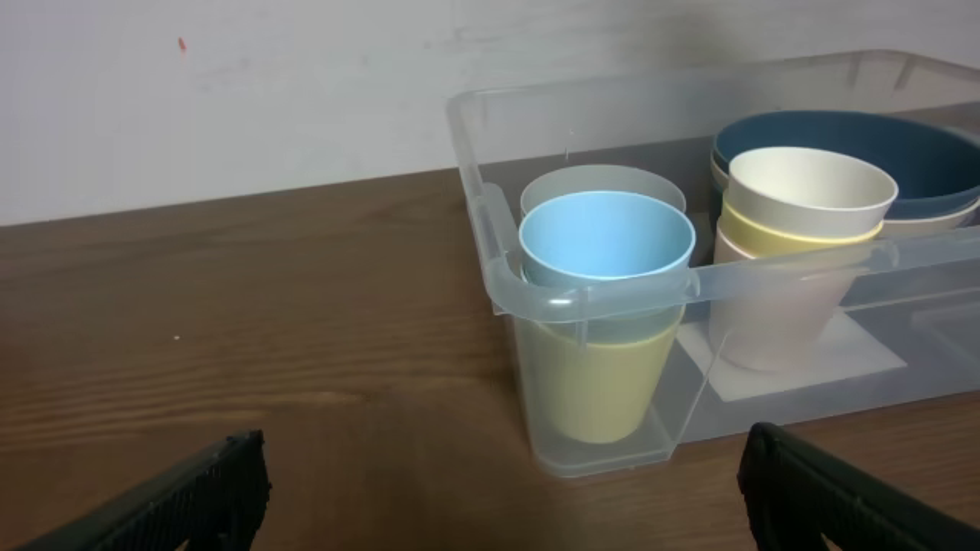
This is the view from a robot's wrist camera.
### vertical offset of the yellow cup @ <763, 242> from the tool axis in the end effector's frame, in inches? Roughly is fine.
1 down

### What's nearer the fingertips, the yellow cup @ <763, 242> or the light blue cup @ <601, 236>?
light blue cup

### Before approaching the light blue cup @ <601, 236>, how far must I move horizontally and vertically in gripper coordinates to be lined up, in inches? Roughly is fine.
2 to the right and 1 down

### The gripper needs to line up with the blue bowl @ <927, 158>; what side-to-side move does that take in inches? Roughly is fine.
12 to the right

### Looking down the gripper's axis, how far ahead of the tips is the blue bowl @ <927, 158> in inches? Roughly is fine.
11

